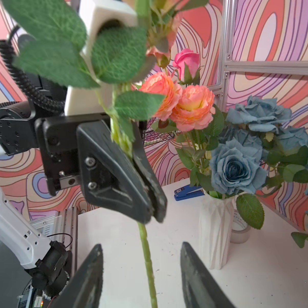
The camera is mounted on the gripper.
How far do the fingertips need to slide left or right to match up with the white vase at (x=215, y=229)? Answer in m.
0.180 meters to the right

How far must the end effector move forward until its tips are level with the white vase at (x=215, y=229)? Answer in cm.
24.7 centimeters

